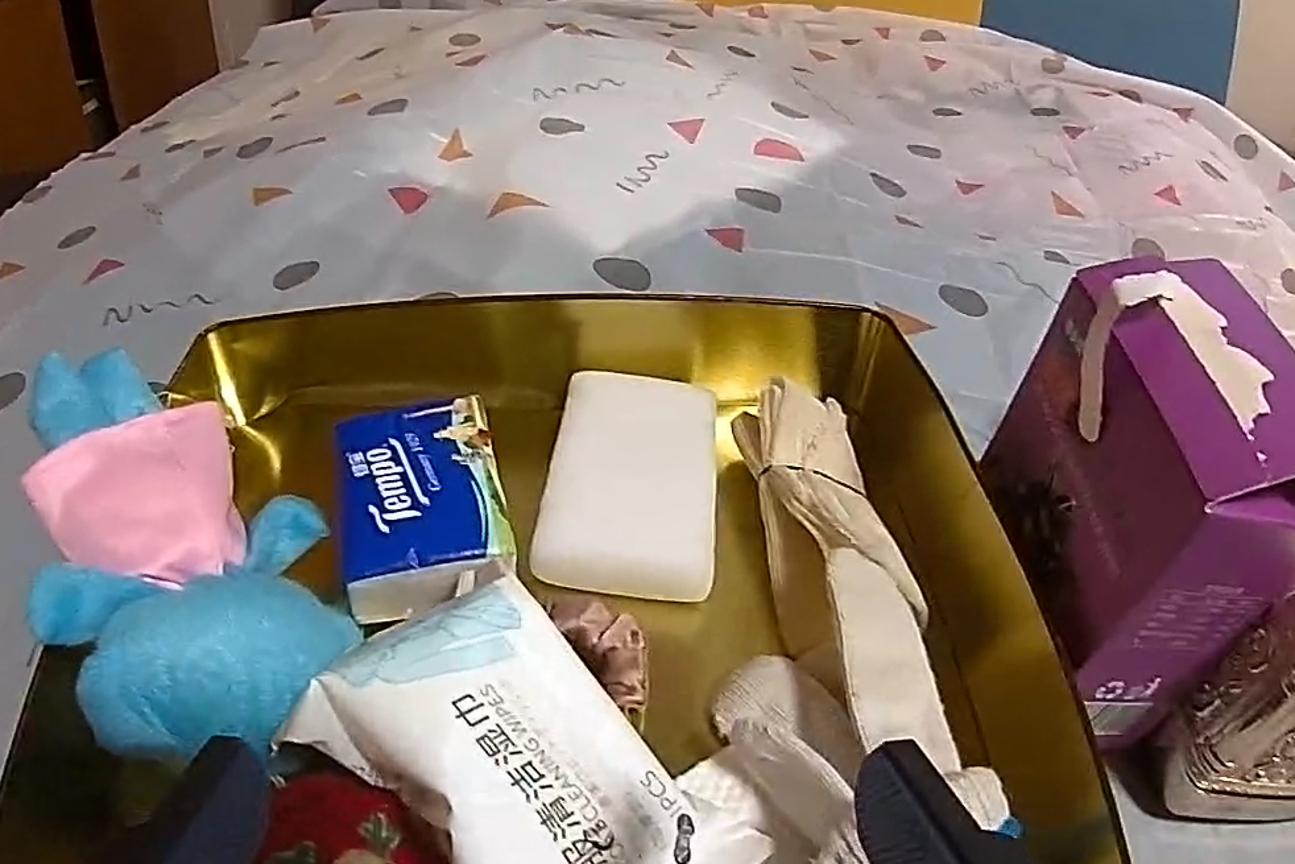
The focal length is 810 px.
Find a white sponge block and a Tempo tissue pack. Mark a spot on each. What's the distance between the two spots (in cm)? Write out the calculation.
White sponge block: pixel (631, 486), depth ≈ 27.2 cm
Tempo tissue pack: pixel (414, 505), depth ≈ 25.3 cm
Gap across the image ≈ 7.0 cm
Depth gap = 27.2 − 25.3 = 1.9 cm
Straight-line distance = √(gap across the image² + depth gap²) = √(7.0² + 1.9²) = 7.3 cm
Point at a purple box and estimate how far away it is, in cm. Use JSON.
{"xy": [1159, 492], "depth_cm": 16.4}
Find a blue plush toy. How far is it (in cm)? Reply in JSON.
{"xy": [170, 598], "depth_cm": 19.3}
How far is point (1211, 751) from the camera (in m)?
0.187
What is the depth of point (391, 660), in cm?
18.4
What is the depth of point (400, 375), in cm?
33.0
